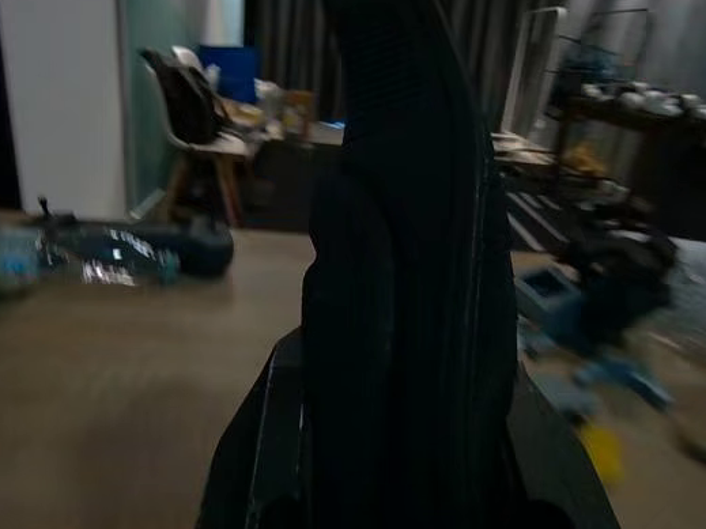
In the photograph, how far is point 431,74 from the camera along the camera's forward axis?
0.240 ft

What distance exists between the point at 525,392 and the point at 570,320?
44.5 cm

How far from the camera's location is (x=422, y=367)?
66 millimetres

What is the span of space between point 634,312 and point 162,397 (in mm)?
369

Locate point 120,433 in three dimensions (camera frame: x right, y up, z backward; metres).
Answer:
(-0.138, -0.100, -0.327)

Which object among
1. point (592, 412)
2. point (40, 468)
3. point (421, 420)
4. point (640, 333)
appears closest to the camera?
point (421, 420)

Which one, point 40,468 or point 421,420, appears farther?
point 40,468

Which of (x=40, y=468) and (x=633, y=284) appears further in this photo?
(x=633, y=284)

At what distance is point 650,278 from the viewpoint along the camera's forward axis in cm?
44.6

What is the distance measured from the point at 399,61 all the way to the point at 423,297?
0.106ft

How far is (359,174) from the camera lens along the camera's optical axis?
0.08 m

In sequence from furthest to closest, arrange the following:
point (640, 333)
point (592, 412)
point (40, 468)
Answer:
1. point (640, 333)
2. point (592, 412)
3. point (40, 468)

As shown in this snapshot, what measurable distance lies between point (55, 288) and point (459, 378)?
1.630 ft

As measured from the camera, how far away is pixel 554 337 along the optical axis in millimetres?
496

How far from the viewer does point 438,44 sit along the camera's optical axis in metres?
0.07

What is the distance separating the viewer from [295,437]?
0.225 ft

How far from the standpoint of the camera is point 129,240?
500mm

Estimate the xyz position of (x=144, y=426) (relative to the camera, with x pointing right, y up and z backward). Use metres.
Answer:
(-0.126, -0.098, -0.336)

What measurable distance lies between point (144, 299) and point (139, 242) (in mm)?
57

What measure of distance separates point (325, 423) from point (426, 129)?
0.130ft

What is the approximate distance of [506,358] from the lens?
71 millimetres

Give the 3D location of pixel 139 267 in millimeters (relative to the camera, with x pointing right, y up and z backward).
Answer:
(-193, -2, -497)
